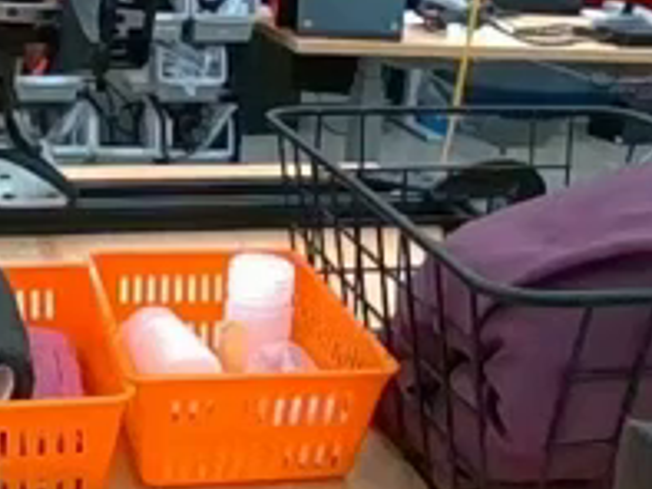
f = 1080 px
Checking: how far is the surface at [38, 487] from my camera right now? Approximately 39.9 cm.
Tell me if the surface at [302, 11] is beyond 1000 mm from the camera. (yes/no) yes
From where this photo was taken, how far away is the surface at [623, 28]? 285.9 cm from the camera.
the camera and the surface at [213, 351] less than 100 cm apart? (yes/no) yes
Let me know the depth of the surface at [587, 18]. The depth is 296.9 cm.
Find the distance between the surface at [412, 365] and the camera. That's 46.9 cm.
